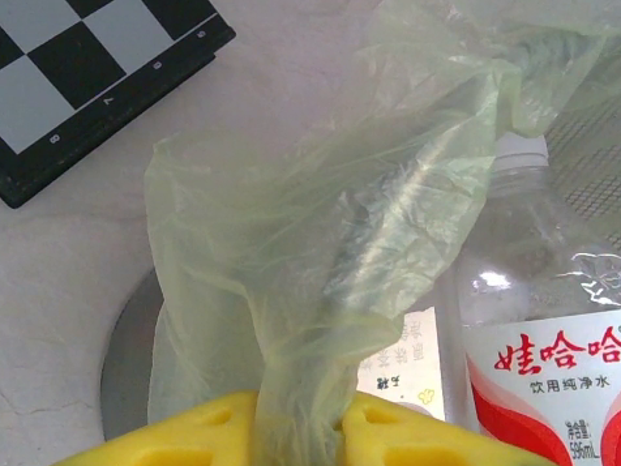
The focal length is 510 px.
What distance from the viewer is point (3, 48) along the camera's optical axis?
0.27 metres

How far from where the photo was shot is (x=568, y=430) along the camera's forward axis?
0.15 metres

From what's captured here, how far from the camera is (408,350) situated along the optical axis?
0.15m

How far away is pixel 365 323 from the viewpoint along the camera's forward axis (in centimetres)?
7.8

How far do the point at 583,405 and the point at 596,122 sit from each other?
10.3 cm

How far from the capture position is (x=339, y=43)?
1.461 ft

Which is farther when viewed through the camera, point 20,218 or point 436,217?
point 20,218

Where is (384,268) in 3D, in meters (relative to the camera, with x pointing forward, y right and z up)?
(0.081, 0.012, -0.006)

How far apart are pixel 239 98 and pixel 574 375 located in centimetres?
30.9

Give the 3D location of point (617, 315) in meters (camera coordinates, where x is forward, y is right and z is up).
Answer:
(0.157, 0.093, -0.025)

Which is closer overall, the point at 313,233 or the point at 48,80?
the point at 313,233

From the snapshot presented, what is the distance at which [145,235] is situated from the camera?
1.129ft

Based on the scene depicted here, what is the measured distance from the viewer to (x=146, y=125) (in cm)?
35.2

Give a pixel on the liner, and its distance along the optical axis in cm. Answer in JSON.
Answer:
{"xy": [403, 144], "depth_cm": 8.7}

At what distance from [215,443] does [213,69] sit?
1.156 feet

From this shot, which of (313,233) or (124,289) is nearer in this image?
(313,233)

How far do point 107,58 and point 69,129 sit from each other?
0.05 meters

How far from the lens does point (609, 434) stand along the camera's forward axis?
0.482ft
